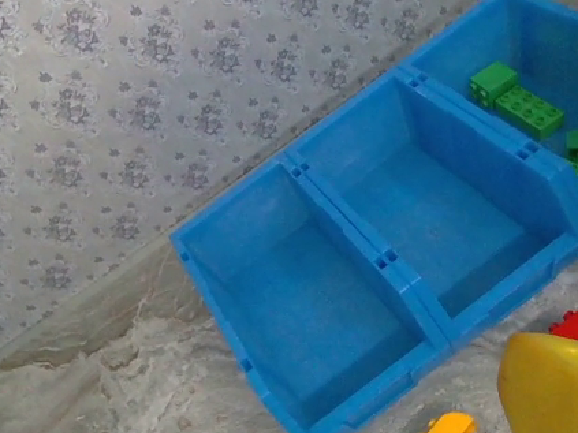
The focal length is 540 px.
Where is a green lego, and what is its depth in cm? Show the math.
Position in the image: (525, 109)
Opposite edges: (501, 95), (556, 129)
Size in pixels = √((556 - 501)² + (129 - 95)²) = 65 px
Physical size ≈ 6.7 cm
Depth = focal length × physical size / size in pixels = 540 × 6.7 / 65 = 55.7 cm
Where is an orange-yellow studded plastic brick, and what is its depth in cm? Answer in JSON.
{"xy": [450, 430], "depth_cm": 42.9}
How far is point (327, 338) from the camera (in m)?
0.55
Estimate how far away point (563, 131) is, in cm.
56.4
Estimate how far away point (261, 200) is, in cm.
58.2
